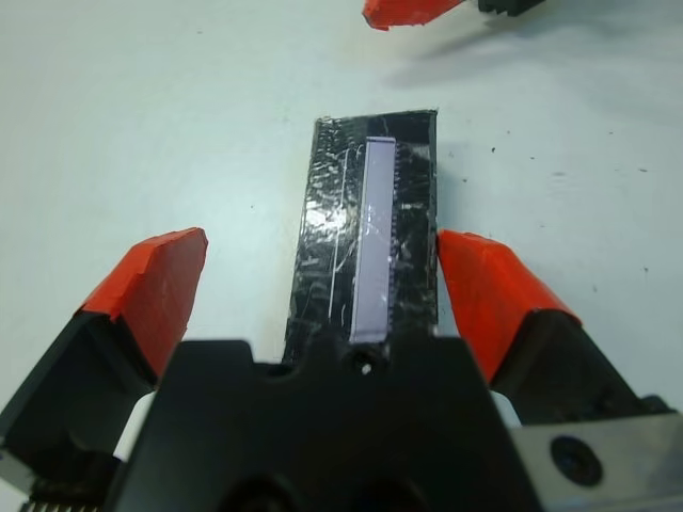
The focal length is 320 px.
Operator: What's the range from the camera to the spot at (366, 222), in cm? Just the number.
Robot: 12.5
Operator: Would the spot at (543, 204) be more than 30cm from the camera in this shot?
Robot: Nope.
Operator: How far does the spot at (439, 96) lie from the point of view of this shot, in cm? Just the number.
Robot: 18.9
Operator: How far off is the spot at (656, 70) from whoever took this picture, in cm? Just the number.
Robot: 16.9
